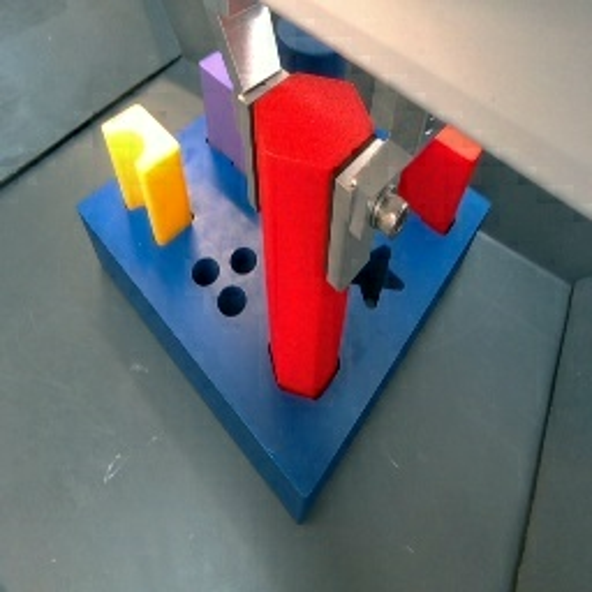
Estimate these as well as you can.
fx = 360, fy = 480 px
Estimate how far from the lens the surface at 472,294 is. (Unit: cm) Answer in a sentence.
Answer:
The depth of the surface at 472,294 is 30.9 centimeters.
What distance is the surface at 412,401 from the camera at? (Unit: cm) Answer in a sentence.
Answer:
The surface at 412,401 sits 26.3 centimeters from the camera.
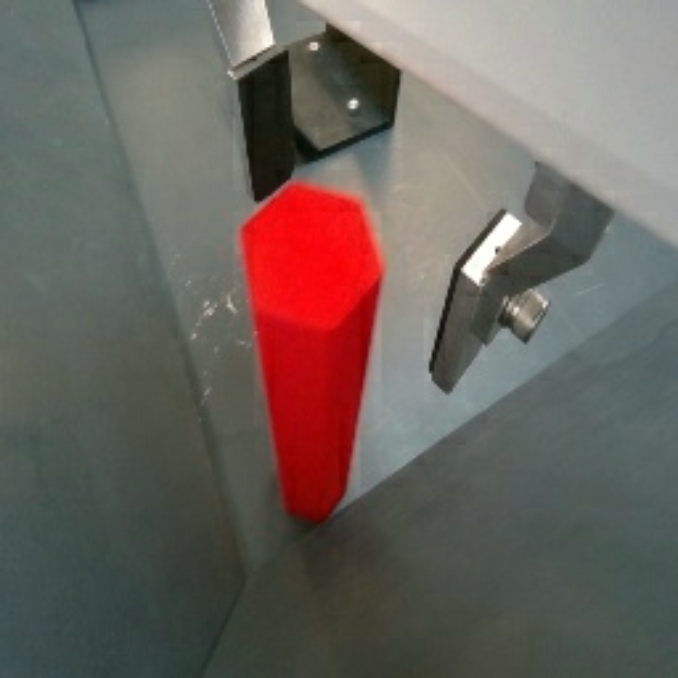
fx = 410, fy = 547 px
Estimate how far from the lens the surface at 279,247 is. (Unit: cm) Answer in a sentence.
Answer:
The depth of the surface at 279,247 is 11.0 centimeters.
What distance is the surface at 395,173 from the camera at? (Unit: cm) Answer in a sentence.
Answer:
The surface at 395,173 sits 34.6 centimeters from the camera.
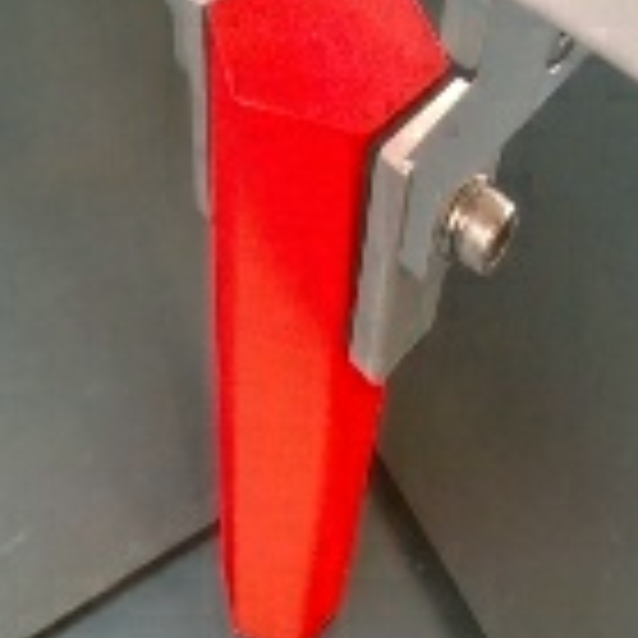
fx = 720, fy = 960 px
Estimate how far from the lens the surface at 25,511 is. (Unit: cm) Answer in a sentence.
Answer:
The depth of the surface at 25,511 is 21.5 centimeters.
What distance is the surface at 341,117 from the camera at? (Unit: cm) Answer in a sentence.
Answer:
The surface at 341,117 sits 12.2 centimeters from the camera.
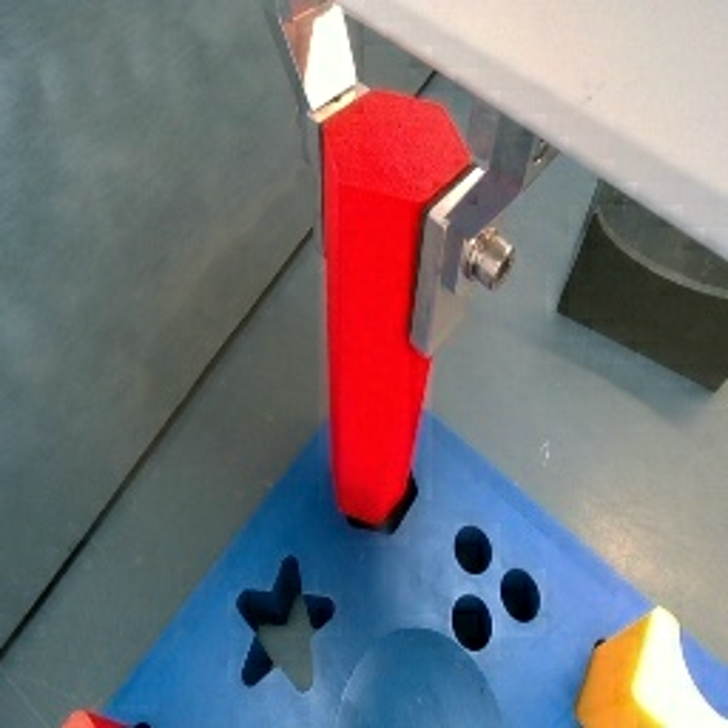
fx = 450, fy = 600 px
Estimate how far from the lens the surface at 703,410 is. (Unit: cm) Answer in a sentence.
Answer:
The depth of the surface at 703,410 is 31.7 centimeters.
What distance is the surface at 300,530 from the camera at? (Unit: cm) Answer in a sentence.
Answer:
The surface at 300,530 sits 22.8 centimeters from the camera.
